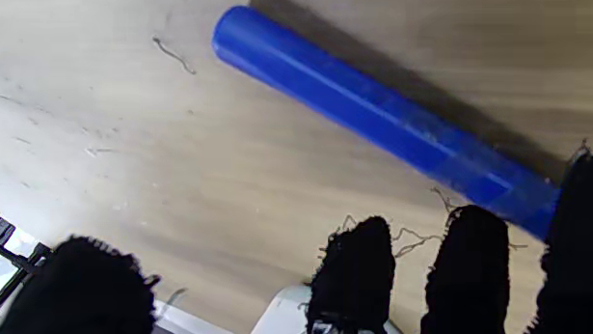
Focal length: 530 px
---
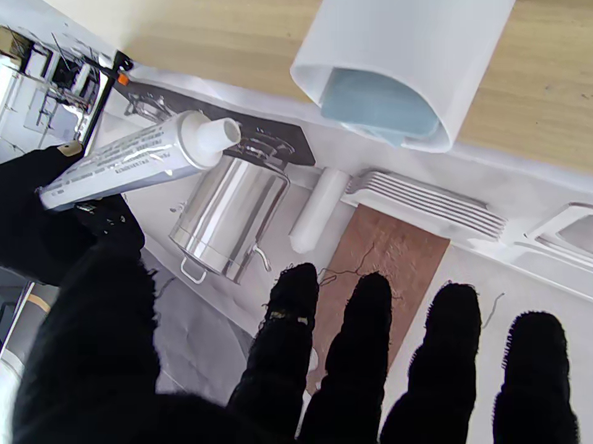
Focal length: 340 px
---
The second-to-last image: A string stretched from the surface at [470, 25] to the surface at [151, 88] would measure 5.4 inches.
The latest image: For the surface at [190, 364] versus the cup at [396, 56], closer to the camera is the cup at [396, 56].
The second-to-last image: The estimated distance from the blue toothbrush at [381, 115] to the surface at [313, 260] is 6.6 inches.
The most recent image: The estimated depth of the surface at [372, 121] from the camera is 8.1 inches.
